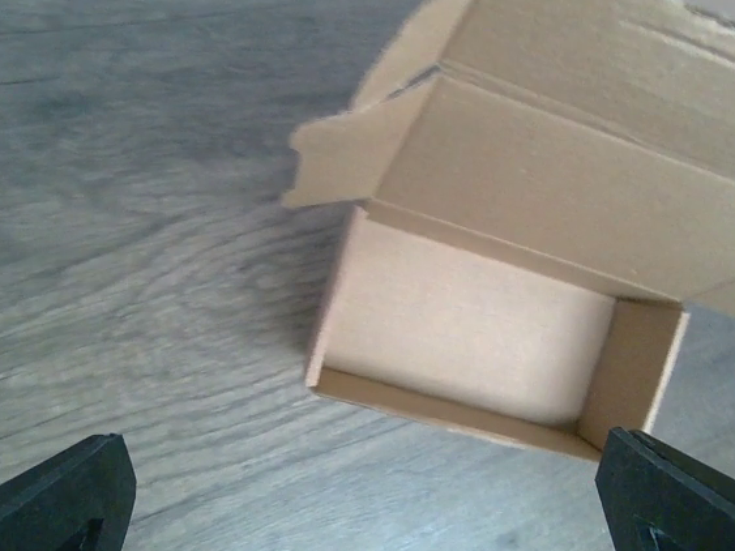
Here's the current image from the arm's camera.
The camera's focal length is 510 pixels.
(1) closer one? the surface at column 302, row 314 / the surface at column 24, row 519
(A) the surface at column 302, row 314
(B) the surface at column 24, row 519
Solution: B
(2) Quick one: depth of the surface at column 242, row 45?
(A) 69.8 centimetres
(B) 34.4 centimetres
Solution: B
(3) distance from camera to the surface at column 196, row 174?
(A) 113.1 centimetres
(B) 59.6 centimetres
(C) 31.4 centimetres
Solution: C
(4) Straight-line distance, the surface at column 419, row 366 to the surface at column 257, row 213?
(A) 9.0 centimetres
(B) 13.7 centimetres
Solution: B
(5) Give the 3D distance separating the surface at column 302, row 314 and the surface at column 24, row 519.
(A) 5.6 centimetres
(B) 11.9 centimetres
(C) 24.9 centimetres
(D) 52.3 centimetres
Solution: C
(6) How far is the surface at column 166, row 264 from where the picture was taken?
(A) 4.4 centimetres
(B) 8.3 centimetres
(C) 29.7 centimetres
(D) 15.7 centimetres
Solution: C
